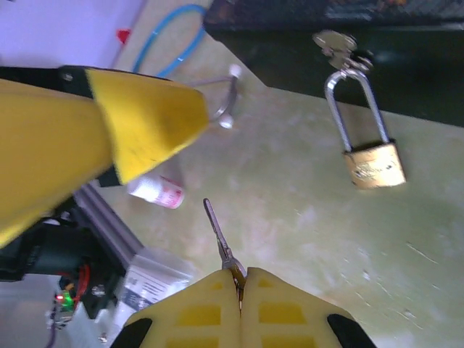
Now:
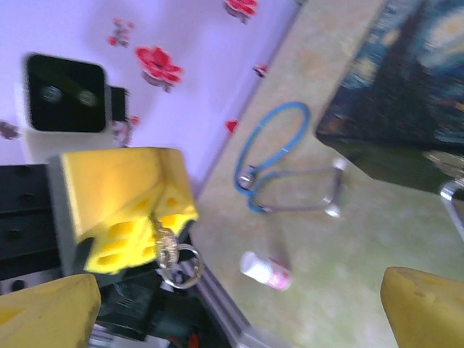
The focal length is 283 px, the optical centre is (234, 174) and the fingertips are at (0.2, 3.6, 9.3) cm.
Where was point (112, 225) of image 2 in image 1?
out of view
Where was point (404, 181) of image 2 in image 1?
[296, 85]
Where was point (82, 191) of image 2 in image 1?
out of view
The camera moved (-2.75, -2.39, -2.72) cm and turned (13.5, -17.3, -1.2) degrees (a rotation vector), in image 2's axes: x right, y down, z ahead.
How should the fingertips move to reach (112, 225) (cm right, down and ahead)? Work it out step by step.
Same point in image 1: out of view, so can't triangulate
Estimated depth ≈ 10.0 cm
Right of the camera = (x − centre x) × depth / focal length = (112 − 234) × 10.0 / 283 = -4.3 cm
Down from the camera = (y − centre y) × depth / focal length = (225 − 174) × 10.0 / 283 = 1.8 cm
Offset = (right, down, depth) − fingertips = (-4.3, 1.8, 10.0) − (0.2, 3.6, 9.3) = (-4.5, -1.8, 0.7) cm
Between the fingers? maybe
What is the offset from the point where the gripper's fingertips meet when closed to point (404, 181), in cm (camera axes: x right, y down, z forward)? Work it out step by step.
Same point in image 1: (296, 85)
Lens distortion: small
Corrected for the turn = (296, 85) rotated by (-13.5, 17.3, 1.2) degrees = (391, 151)
Shift in y = 151 − 181 = -30 px
Pixels from centre = 151 − 174 = -23 px
Depth = (focal length × move down − pixels from centre × move ahead) / shift = (283 × (-2.39) − (-23) × (-2.72)) / (-30) = (-676.37 − 62.56) / (-30) = -738.93 / (-30) = 24.6 cm
Right of the camera ≈ 15.0 cm
Down from the camera ≈ 0.6 cm
Offset = (right, down, depth) − fingertips = (15.0, 0.6, 24.6) − (0.2, 3.6, 9.3) = (14.8, -3.0, 15.3) cm
Between the fingers? no
